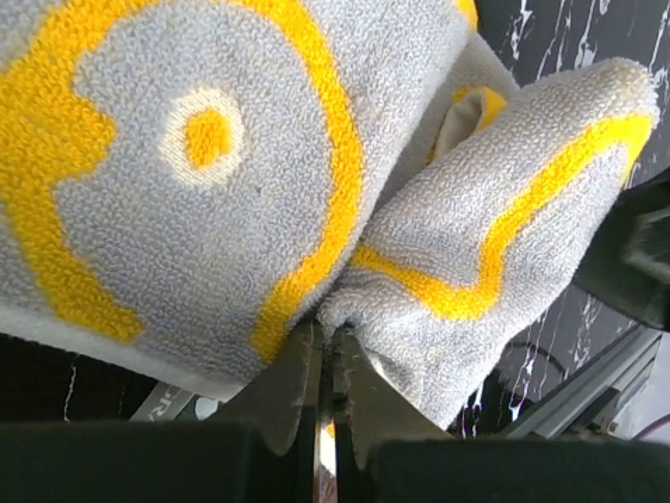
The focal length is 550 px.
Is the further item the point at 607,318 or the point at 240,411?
the point at 607,318

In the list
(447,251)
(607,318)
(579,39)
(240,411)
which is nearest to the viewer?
(240,411)

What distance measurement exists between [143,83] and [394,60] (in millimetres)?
62

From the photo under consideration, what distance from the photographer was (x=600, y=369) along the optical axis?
46.9 centimetres

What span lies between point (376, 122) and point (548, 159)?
4.8cm

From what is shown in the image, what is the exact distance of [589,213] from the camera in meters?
0.154

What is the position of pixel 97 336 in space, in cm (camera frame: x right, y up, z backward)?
(-4.5, -1.6, -10.2)

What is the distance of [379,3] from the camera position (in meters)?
0.125

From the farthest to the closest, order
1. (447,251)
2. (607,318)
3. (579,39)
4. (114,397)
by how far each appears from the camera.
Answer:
(607,318)
(579,39)
(447,251)
(114,397)

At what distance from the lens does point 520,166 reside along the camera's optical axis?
143 mm

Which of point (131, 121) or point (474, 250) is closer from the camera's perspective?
point (131, 121)

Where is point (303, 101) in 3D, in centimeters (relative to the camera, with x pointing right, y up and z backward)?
(-0.7, 3.2, -11.9)

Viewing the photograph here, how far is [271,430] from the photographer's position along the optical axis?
75 millimetres

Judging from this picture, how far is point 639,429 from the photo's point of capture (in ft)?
2.294

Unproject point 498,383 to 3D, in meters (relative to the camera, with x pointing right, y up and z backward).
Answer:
(0.086, -0.069, -0.284)

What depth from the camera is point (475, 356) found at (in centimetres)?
15.6

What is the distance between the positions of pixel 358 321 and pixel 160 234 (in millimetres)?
55

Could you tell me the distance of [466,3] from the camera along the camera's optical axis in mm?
147

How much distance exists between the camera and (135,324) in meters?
0.107

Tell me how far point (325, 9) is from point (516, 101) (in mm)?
66

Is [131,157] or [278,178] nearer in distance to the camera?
[131,157]

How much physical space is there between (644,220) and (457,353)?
6.3cm

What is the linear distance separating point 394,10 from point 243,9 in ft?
0.135
